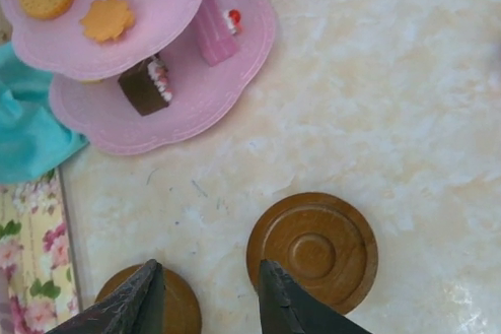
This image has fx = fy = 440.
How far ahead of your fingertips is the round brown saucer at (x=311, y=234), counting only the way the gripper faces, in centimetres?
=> 14.3
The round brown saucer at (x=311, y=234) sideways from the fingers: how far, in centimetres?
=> 7.9 to the right
